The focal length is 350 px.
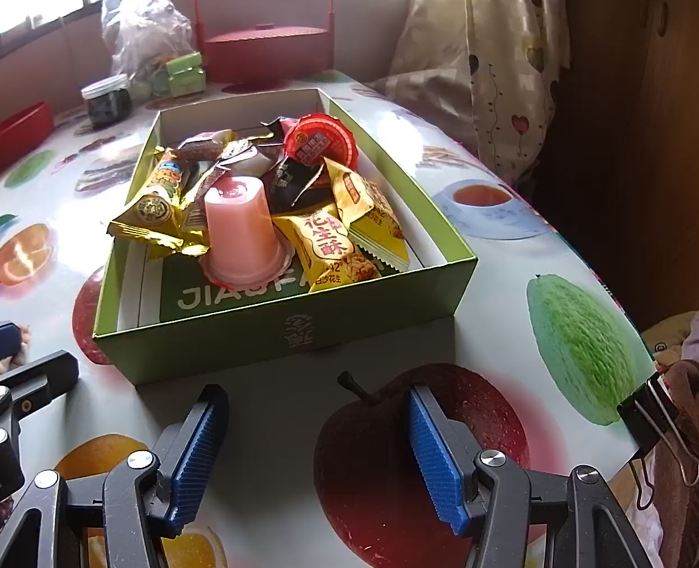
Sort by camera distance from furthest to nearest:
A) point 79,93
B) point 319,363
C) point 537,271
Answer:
point 79,93, point 537,271, point 319,363

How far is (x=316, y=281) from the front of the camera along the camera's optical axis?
14.0 cm

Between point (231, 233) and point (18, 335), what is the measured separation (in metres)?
0.136

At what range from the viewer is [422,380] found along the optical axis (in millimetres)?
132

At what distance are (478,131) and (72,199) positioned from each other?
0.644 meters

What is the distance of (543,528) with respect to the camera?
0.090 meters

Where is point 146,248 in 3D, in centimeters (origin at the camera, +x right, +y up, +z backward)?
(-10.9, 2.1, -16.2)

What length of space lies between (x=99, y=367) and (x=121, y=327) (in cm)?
2.9

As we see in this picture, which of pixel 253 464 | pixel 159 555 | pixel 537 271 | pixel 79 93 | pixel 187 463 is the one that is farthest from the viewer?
pixel 79 93

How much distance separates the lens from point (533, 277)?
17.7 cm

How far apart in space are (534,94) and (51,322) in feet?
2.509

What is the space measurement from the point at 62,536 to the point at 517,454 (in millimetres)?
147

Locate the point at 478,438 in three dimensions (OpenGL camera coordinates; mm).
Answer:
(51, -58, -115)

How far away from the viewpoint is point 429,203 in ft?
0.512

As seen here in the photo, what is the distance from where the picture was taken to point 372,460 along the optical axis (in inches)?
4.30

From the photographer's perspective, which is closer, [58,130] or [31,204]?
[31,204]

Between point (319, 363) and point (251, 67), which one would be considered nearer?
point (319, 363)

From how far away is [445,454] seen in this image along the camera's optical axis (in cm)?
7.9

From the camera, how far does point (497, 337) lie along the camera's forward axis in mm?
148

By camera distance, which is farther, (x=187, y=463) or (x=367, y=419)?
(x=367, y=419)

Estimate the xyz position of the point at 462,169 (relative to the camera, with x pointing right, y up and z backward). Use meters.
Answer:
(0.090, 0.090, -0.252)

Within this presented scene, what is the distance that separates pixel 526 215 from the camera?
218 millimetres

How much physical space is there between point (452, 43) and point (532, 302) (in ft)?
2.376
